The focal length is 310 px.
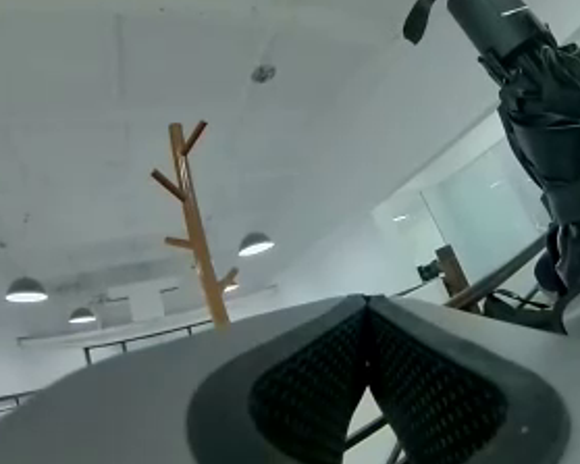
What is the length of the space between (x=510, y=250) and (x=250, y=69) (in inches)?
173.16

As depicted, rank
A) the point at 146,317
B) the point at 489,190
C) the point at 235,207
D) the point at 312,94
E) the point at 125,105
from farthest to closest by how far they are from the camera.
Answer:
the point at 146,317 > the point at 235,207 > the point at 489,190 > the point at 312,94 > the point at 125,105

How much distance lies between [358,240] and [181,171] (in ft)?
13.755

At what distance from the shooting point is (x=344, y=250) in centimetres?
502.0

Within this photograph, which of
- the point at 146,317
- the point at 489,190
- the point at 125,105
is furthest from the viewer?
the point at 146,317

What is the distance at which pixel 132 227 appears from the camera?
206.43 inches

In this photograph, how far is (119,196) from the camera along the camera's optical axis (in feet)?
14.468

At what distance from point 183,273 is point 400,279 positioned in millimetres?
4772

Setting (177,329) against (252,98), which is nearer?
(252,98)

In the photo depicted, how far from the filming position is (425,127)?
3052 mm

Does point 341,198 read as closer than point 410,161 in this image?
No

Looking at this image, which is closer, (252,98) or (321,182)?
(252,98)

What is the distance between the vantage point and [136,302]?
261.67 inches

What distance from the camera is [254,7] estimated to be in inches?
88.07

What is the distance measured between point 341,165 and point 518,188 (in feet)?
8.834

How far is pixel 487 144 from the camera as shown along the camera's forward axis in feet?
13.719

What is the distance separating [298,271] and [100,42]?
4.889 m

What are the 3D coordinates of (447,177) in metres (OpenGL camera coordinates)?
(2.625, 0.820, -4.764)

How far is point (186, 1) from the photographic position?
6.723 feet

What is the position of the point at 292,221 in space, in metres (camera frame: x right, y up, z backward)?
(0.033, 0.177, -5.637)

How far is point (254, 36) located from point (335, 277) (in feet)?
13.028

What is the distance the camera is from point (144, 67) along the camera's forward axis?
8.549 ft

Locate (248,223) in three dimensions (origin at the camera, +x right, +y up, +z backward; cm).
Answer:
(-74.6, 14.0, -582.5)
